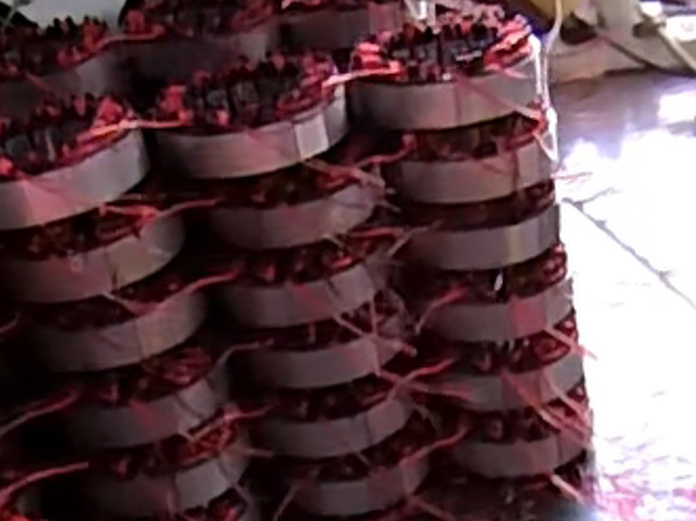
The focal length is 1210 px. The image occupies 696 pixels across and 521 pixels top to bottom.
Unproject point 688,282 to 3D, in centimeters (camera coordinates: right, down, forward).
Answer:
(21.8, 1.4, 78.7)

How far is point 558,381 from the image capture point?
615mm

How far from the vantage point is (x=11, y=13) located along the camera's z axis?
26.60 inches

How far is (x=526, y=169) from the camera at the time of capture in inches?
22.14

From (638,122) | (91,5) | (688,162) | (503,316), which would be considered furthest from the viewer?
(638,122)

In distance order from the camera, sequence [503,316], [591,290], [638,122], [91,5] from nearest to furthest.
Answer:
[503,316] < [91,5] < [591,290] < [638,122]

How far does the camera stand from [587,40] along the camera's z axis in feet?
3.648

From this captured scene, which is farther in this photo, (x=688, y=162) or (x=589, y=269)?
(x=688, y=162)

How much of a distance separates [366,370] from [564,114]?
540 millimetres

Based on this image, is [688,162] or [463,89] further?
[688,162]

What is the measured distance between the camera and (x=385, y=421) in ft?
1.946

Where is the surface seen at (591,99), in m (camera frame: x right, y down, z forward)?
(0.212, -0.140, 1.062)

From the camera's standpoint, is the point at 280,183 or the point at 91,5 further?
the point at 91,5

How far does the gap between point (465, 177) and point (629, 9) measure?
2.032 ft

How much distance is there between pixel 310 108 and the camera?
526 millimetres

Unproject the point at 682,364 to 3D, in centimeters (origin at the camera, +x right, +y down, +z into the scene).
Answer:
(19.0, 5.9, 69.7)

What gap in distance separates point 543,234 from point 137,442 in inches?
8.68

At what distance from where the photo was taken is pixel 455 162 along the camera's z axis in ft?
1.839

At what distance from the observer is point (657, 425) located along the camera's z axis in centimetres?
65.6

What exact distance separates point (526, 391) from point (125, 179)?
0.739 feet

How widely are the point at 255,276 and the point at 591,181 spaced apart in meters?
0.436

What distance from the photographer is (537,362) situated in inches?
24.01

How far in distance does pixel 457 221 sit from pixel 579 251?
271 mm
